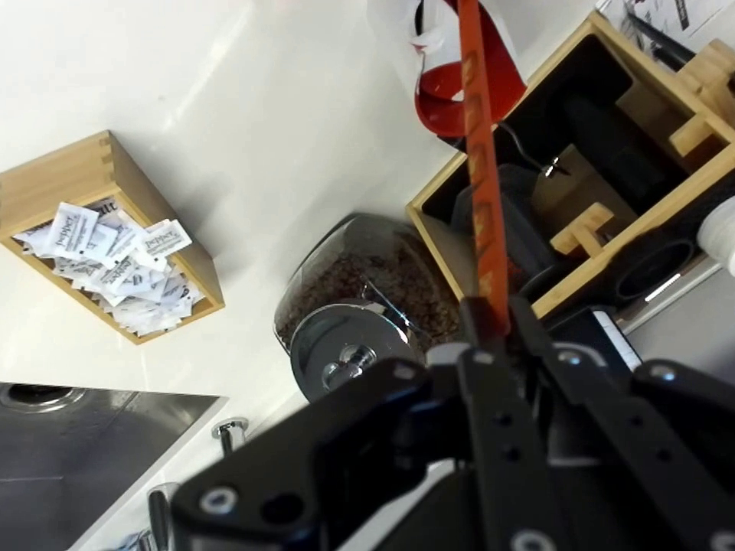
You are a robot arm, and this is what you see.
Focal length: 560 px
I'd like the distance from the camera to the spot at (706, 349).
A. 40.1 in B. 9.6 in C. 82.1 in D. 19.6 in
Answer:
D. 19.6 in
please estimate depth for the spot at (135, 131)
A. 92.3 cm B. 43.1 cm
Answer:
B. 43.1 cm
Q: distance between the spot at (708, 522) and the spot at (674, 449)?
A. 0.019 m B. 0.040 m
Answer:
A. 0.019 m
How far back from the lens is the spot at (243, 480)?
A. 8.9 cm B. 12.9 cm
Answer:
A. 8.9 cm
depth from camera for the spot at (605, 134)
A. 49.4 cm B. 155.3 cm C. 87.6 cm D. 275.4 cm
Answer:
A. 49.4 cm
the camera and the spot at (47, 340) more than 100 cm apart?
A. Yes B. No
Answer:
B. No
